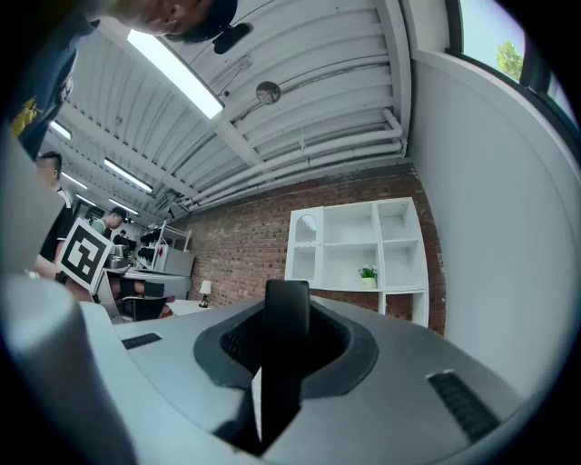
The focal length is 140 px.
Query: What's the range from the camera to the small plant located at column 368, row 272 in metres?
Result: 0.94 metres.
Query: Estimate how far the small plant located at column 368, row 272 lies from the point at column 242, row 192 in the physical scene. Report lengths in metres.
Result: Looks like 1.99 metres.
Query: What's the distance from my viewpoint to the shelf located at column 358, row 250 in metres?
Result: Looks like 1.06 metres.
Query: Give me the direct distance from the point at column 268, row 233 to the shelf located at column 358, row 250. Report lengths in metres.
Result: They're about 1.09 metres apart.
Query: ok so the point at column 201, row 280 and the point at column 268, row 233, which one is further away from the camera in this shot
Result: The farther one is the point at column 201, row 280.
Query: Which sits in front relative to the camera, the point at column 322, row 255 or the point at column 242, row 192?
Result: I'd say the point at column 322, row 255.
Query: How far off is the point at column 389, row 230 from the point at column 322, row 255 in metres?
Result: Estimated: 0.66 metres.
